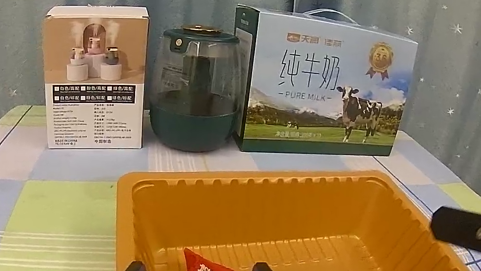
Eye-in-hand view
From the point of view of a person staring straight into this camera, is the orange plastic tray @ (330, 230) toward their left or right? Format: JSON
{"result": "left"}
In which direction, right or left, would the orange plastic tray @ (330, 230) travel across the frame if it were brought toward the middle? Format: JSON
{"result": "left"}
